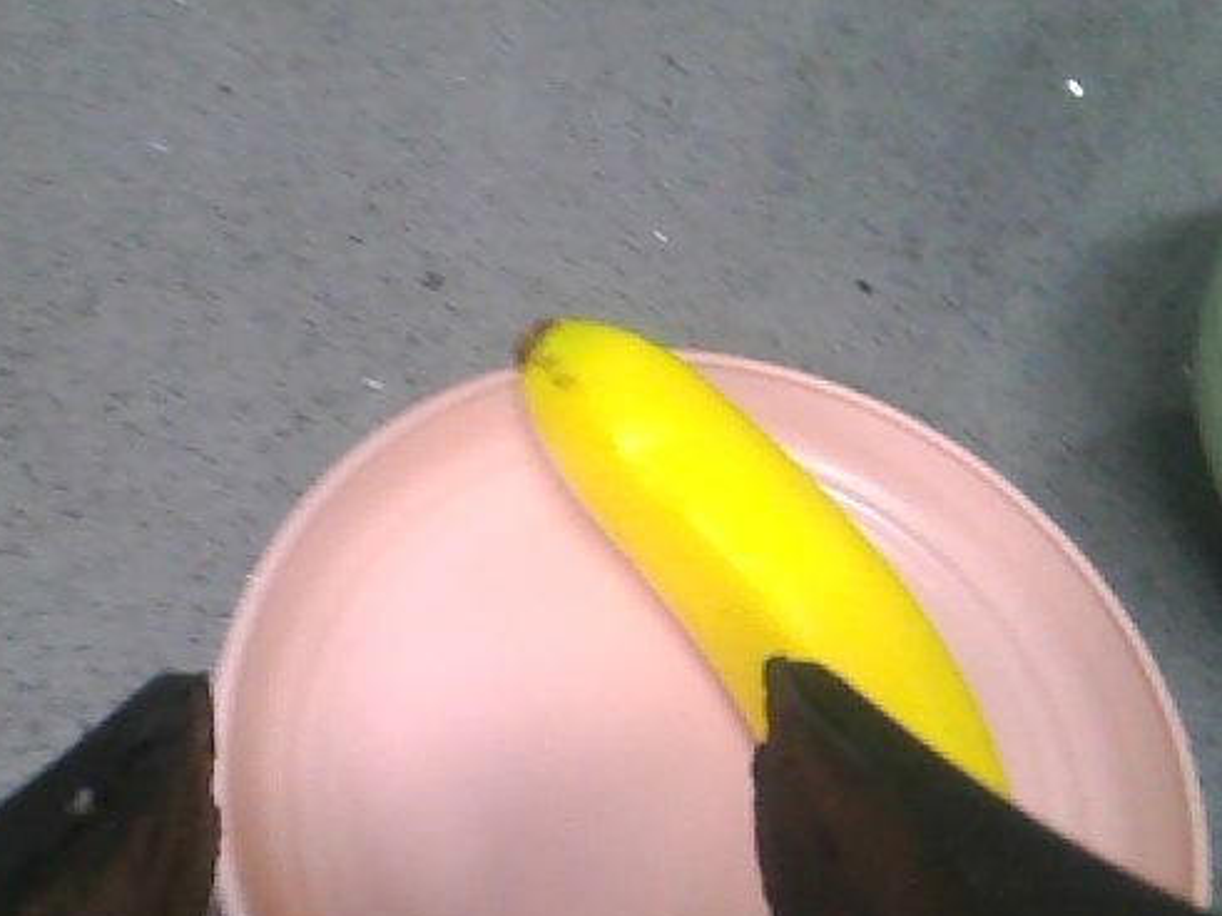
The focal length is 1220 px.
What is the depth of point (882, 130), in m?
0.420
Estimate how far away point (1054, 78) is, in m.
0.451
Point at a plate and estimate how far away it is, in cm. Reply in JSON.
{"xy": [494, 887], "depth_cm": 25.1}
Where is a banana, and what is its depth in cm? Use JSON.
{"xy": [742, 543], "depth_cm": 24.5}
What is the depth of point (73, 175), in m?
0.364
